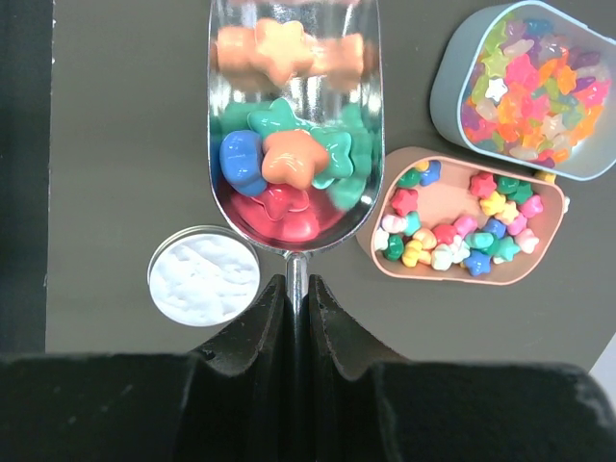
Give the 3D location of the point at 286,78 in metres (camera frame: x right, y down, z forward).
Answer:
(-0.007, -0.050, 0.121)

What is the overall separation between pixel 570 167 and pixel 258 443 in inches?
15.14

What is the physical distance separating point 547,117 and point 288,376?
0.330 metres

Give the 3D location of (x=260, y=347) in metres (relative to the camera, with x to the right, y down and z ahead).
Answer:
(-0.010, 0.025, 0.082)

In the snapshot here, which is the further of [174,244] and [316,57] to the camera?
[174,244]

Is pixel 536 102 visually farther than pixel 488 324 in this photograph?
No

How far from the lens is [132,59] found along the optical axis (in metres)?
0.226

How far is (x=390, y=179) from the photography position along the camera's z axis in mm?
281

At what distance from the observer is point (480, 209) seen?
35.4cm

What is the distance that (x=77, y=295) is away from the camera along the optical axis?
0.911 ft

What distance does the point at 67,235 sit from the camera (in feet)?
0.845

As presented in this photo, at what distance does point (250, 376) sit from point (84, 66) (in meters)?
0.235

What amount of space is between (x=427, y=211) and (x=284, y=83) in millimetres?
245

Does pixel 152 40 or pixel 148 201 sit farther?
pixel 148 201

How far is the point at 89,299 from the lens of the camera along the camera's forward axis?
0.282 meters

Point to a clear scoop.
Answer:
[232,107]

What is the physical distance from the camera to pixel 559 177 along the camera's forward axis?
37.7 cm

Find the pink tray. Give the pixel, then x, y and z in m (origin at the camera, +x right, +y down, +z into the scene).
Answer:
(448, 202), at (0.126, -0.028, 0.339)

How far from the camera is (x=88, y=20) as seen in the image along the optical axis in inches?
8.34
